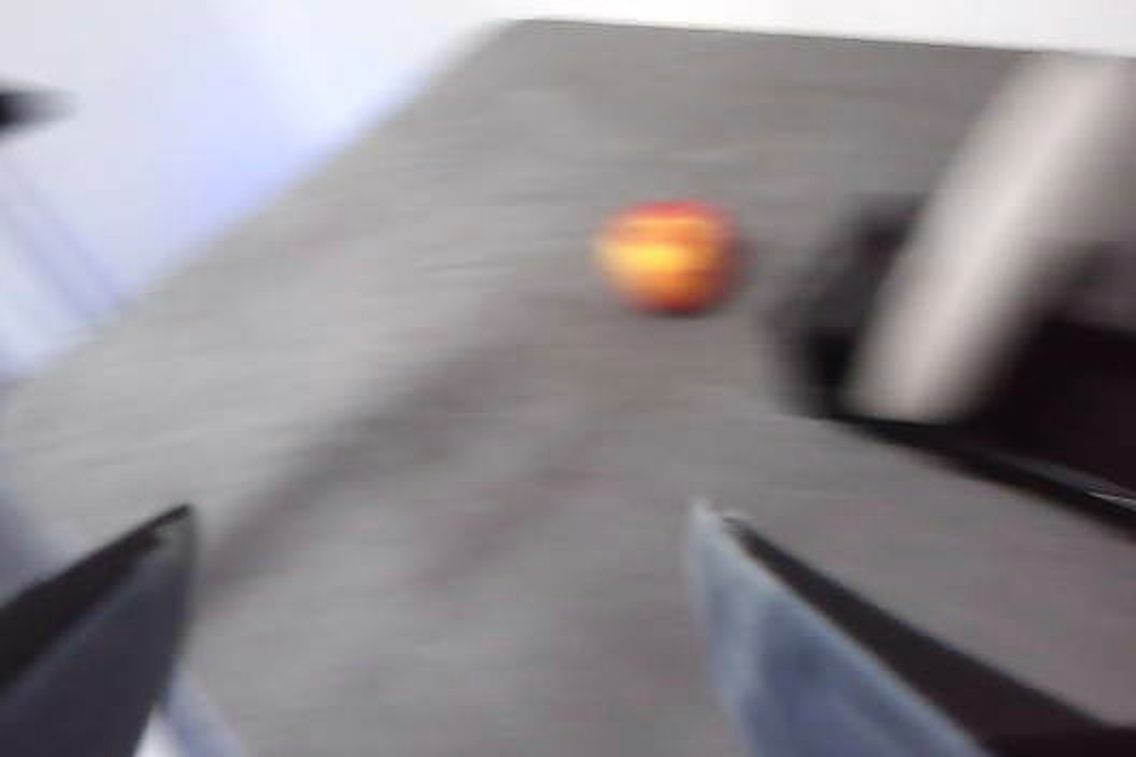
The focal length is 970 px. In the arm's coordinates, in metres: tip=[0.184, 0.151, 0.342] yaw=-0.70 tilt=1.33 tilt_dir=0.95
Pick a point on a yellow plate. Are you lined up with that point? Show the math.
Yellow plate: at (986, 239)
Spot straight below the gripper: below the picture
Gap right in the picture: about 0.166 m
Gap up in the picture: about 0.237 m
Picture right, in the arm's axes = (cos(yaw), sin(yaw)) = (cos(-0.70), sin(-0.70)) = (0.765, -0.644)
Picture up, in the arm's axes = (-sin(yaw), cos(yaw)) = (0.644, 0.765)
Move = gap right * picture right + gap up * picture up = 0.166 * (0.765, -0.644) + 0.237 * (0.644, 0.765) = (0.280, 0.074) m
Goal = tip + move = (0.184, 0.151) + (0.280, 0.074) = (0.464, 0.225) m
Length of the move = sqrt(0.280^2 + 0.074^2) = 0.290 m
Lined up (within 0.02 m)? 0.290 >= 0.02, so no
